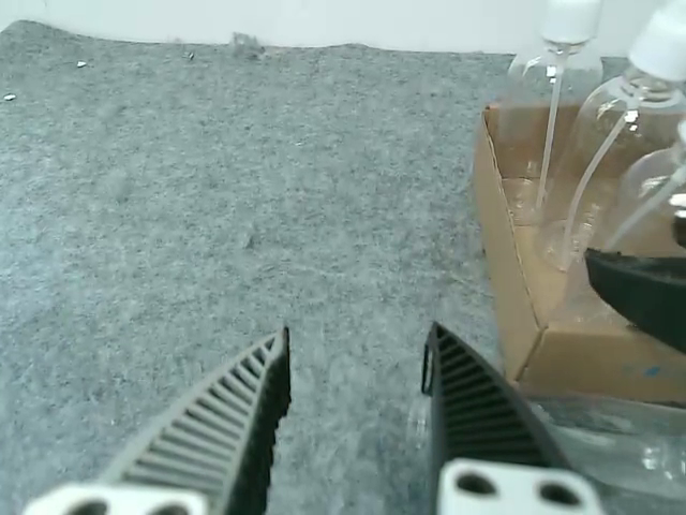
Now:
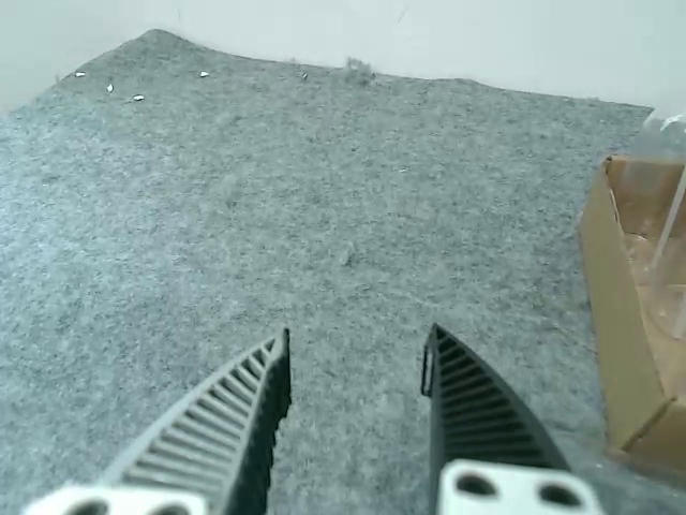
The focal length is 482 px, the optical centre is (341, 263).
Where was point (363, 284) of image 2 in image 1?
[267, 264]
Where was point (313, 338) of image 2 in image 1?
[219, 326]
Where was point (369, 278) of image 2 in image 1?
[272, 257]
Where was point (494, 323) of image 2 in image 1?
[397, 284]
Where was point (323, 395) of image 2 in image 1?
hidden
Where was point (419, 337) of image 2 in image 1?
[326, 309]
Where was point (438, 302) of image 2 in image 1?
[342, 271]
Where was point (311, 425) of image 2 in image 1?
hidden
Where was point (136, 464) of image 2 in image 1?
on the gripper
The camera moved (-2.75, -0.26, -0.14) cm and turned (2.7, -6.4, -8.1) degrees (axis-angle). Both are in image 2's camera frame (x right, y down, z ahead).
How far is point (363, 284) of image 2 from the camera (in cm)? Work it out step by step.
In image 1: (267, 264)
Lens distortion: small
Corrected for the turn = (267, 264) rotated by (-2.7, 6.4, 8.1) degrees = (320, 280)
Parallax in x = 320 - 363 = -43 px
Pixels from centre = 320 - 341 = -21 px
Depth = (focal length × move right - pixels from centre × move ahead) / parallax = (482 × (-2.75) - (-21) × (-0.14)) / (-43) = (-1325.5 - 2.94) / (-43) = -1328.44 / (-43) = 30.9 cm
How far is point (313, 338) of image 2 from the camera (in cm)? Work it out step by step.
In image 1: (219, 326)
Lens distortion: small
Corrected for the turn = (219, 326) rotated by (-2.7, 6.4, 8.1) degrees = (265, 334)
Parallax in x = 265 - 313 = -48 px
Pixels from centre = 265 - 341 = -76 px
Depth = (focal length × move right - pixels from centre × move ahead) / parallax = (482 × (-2.75) - (-76) × (-0.14)) / (-48) = (-1325.5 - 10.64) / (-48) = -1336.14 / (-48) = 27.8 cm
